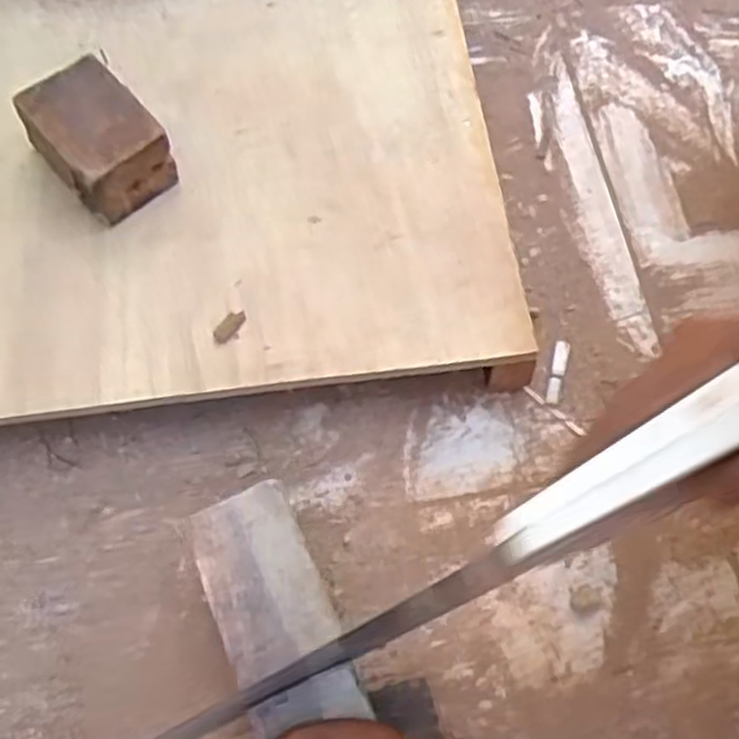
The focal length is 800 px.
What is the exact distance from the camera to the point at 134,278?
51.4cm

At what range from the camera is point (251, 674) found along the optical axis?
1.318 ft

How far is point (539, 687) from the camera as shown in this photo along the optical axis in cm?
47.6

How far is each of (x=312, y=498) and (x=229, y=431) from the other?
0.232 ft

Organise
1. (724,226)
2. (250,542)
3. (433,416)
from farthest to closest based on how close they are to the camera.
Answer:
1. (724,226)
2. (433,416)
3. (250,542)

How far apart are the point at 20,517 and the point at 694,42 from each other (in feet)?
2.086

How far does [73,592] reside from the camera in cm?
49.4

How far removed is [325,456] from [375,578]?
0.278ft

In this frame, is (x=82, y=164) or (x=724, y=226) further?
(x=724, y=226)

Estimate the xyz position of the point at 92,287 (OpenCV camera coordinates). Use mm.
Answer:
(-175, -52, 514)

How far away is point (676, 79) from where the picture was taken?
0.650m

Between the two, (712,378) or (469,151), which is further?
(469,151)

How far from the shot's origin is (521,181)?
60.8cm

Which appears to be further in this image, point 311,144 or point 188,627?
point 311,144

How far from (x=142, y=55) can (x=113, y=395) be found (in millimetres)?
265

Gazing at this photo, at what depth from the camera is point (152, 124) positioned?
19.67 inches

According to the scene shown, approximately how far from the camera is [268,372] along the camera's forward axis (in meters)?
0.490

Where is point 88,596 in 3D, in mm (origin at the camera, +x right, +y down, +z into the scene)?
(-169, 137, 494)

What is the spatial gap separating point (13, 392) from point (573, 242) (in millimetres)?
394

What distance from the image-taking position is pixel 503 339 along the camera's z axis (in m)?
0.499

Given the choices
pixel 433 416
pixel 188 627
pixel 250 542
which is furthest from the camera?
pixel 433 416

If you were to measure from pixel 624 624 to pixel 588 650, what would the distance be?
0.090ft

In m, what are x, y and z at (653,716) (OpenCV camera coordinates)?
(0.167, 0.203, 0.470)
